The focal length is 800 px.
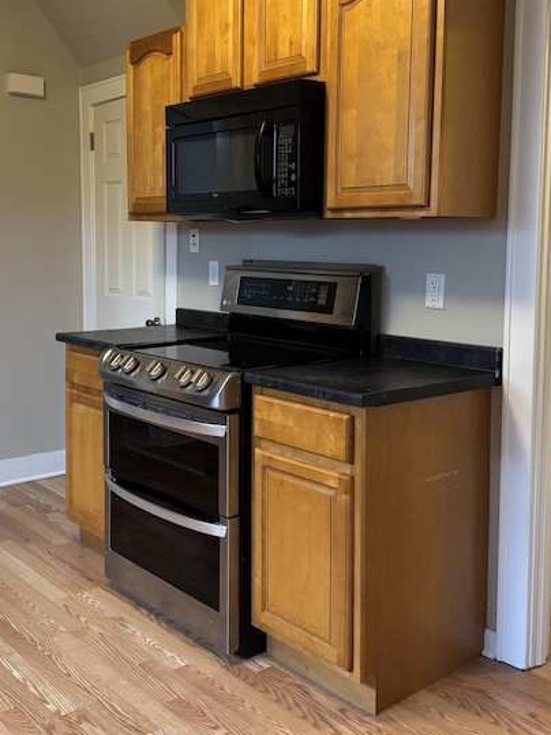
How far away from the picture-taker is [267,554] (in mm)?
2449

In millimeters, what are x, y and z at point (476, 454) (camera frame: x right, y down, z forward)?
(607, 259, 2483)

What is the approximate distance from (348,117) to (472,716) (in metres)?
1.74

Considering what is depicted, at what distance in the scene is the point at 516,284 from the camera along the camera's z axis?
95.0 inches

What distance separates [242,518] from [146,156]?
1637mm

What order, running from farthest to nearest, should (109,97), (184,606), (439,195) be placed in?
(109,97) > (184,606) > (439,195)

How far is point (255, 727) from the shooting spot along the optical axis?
223 centimetres

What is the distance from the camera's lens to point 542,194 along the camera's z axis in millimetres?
2348

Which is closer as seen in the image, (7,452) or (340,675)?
(340,675)

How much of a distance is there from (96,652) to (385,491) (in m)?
1.11

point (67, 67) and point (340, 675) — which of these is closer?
point (340, 675)

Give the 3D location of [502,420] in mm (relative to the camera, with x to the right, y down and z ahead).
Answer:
(692, 158, 2500)

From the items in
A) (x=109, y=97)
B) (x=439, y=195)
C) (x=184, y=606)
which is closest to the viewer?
(x=439, y=195)

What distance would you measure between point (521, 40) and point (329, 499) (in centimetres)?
145

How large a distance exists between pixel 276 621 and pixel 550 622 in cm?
96

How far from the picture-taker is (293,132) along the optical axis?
251 cm

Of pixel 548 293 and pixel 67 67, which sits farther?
pixel 67 67

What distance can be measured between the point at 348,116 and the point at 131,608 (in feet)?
6.04

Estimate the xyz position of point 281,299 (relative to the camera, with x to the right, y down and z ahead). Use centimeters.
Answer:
(2, -26, 302)

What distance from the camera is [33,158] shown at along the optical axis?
421 centimetres

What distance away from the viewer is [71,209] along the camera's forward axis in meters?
4.39

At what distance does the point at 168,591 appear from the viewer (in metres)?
2.77

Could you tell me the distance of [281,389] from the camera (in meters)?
2.32
